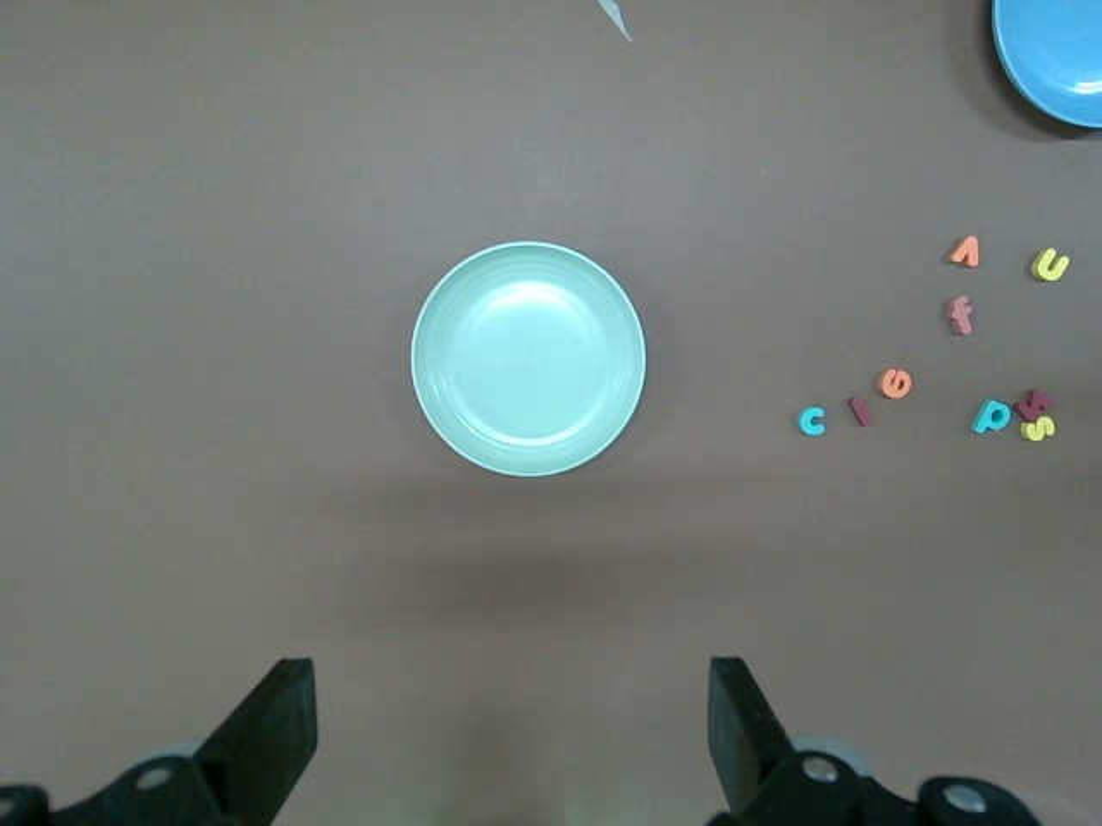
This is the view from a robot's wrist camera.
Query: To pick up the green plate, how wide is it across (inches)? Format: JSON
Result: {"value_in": 7.7}
